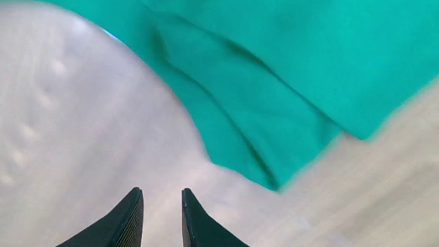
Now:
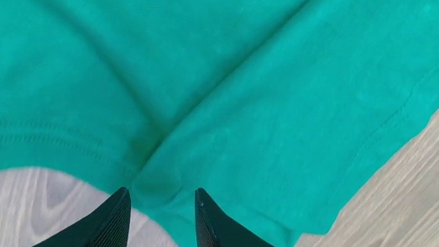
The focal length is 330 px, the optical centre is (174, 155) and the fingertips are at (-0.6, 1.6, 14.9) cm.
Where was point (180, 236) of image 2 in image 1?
[203, 120]
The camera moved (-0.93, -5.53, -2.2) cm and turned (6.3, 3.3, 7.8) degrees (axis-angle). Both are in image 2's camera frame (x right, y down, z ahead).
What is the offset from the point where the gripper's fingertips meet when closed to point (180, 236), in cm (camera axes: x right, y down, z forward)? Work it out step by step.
Same point in image 1: (203, 120)
Lens distortion: small
With the camera's turn undone = (203, 120) rotated by (-6.3, -3.3, -7.8) degrees = (181, 154)
Parallax in y = 154 - 236 = -82 px
Pixels from centre = 154 - 155 = -1 px
Depth = (focal length × move down - pixels from centre × move ahead) / parallax = (330 × (-5.53) - (-1) × (-2.2)) / (-82) = (-1824.9 - 2.2) / (-82) = -1827.1 / (-82) = 22.3 cm
Right of the camera = (x - centre x) × depth / focal length = (180 - 174) × 22.3 / 330 = 0.4 cm
Down from the camera = (y - centre y) × depth / focal length = (236 - 155) × 22.3 / 330 = 5.5 cm
Offset = (right, down, depth) - fingertips = (0.4, 5.5, 22.3) - (-0.6, 1.6, 14.9) = (1.0, 3.9, 7.4) cm
Between the fingers? no
